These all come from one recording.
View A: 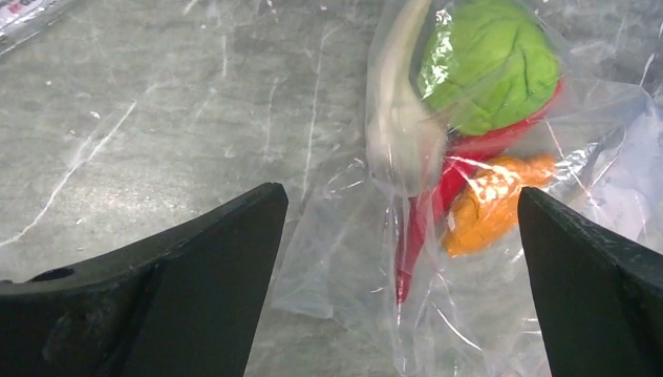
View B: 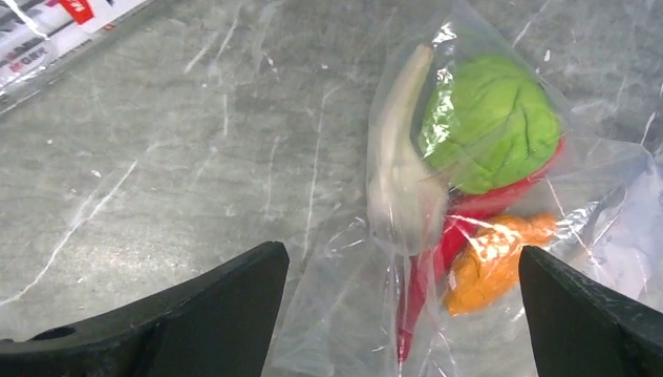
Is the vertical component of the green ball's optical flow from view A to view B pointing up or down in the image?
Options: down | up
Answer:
down
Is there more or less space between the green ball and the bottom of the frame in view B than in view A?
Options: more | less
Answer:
less
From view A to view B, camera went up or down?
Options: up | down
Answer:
up
